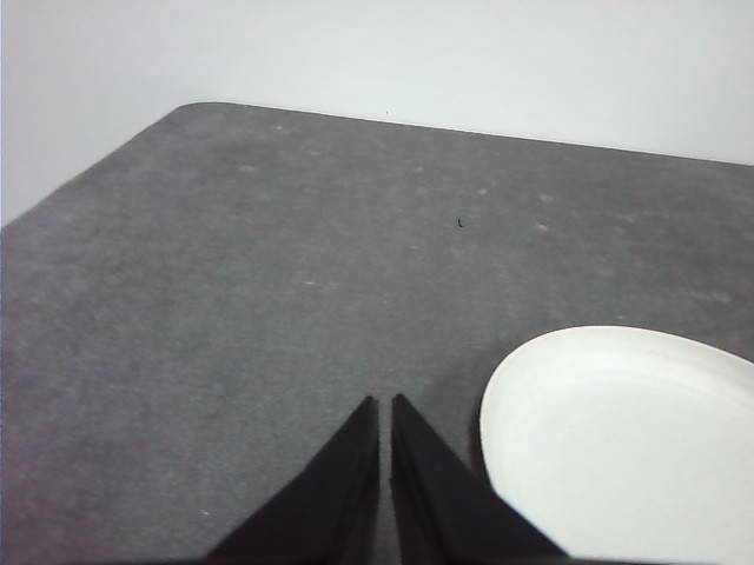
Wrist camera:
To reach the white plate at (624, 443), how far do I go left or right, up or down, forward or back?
12.6 centimetres to the right, 10.8 centimetres down, 13.2 centimetres forward.
